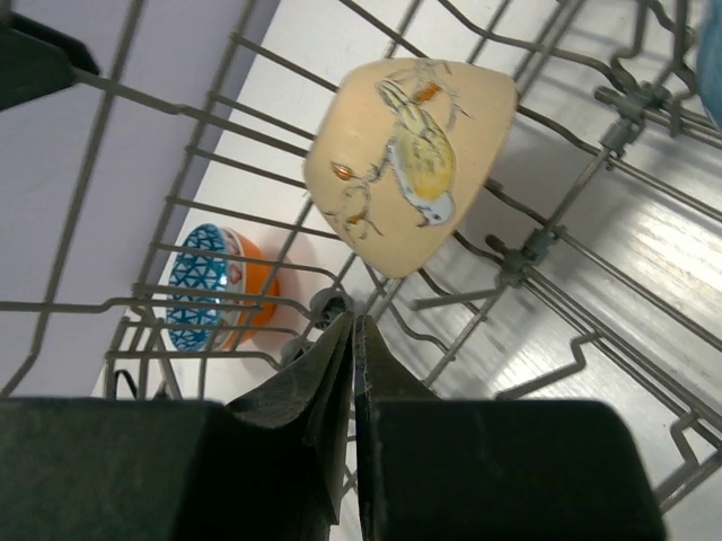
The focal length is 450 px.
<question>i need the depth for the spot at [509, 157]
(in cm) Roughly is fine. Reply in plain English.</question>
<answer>Measured from the camera, the spot at [509, 157] is 28 cm away.</answer>
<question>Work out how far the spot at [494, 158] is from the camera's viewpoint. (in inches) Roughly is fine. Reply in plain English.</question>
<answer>The spot at [494, 158] has a depth from the camera of 7 in.</answer>
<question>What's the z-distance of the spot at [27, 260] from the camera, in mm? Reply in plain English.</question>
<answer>In camera coordinates, the spot at [27, 260] has a depth of 584 mm.</answer>
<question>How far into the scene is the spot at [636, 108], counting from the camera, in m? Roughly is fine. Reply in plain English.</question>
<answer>From the viewpoint of this photo, the spot at [636, 108] is 0.19 m away.</answer>
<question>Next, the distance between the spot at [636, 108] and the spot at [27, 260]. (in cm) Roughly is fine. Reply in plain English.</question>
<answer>The estimated distance from the spot at [27, 260] to the spot at [636, 108] is 70 cm.</answer>
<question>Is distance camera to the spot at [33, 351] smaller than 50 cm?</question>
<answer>yes</answer>
